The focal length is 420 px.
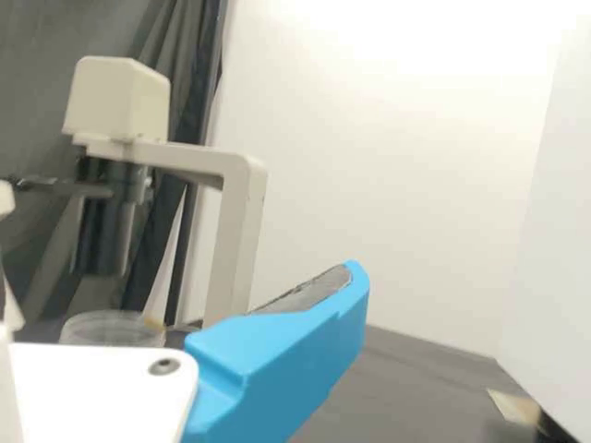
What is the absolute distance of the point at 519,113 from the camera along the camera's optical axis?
0.945m

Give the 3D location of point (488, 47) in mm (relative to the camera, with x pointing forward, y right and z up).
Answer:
(969, 445, 401)

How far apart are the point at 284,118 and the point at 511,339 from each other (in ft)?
2.640

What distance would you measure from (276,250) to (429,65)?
60.8 cm

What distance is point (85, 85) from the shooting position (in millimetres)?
398

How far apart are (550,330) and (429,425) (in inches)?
6.59

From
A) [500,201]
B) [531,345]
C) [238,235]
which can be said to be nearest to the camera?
[238,235]

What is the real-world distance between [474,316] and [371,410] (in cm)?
63.6

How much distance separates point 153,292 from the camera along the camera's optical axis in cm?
128.1

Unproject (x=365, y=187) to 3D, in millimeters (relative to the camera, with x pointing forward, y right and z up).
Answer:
(1064, 178, 84)

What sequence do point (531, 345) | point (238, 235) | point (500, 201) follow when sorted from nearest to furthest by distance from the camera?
point (238, 235), point (531, 345), point (500, 201)

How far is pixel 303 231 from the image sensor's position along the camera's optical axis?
1.117 meters

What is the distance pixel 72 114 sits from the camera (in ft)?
1.320

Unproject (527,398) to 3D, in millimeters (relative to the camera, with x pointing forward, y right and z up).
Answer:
(553, 307, -235)

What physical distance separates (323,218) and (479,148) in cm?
41.0

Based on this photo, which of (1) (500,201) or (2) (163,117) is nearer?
(2) (163,117)

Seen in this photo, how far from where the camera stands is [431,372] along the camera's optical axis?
0.583 metres

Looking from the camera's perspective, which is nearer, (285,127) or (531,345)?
(531,345)

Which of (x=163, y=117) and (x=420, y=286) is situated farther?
(x=420, y=286)

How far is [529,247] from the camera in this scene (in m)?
0.542

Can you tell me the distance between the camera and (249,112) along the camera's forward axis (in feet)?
3.911

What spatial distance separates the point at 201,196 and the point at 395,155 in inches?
22.62

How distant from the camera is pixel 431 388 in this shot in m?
0.524
